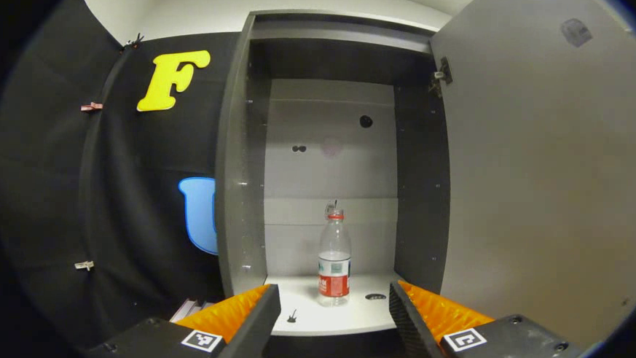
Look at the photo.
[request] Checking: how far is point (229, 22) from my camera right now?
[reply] 0.790 metres
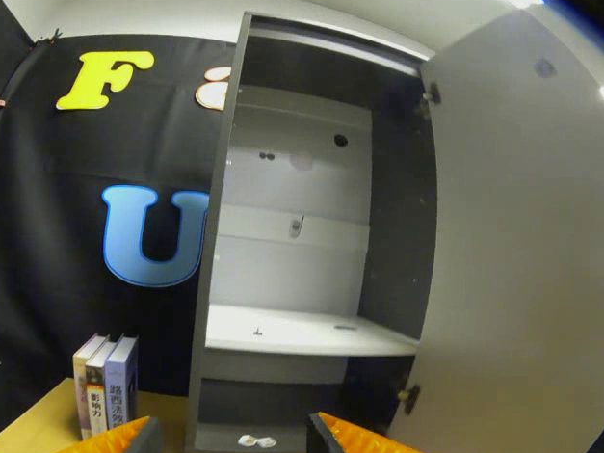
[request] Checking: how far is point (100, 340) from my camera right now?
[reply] 0.470 metres
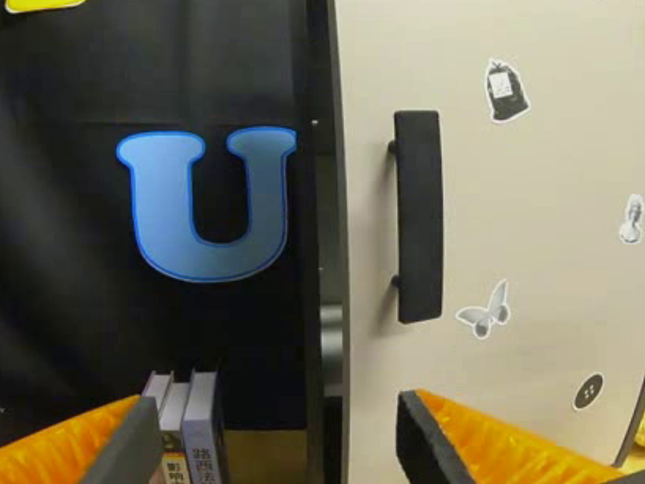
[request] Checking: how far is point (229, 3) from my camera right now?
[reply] 0.821 metres
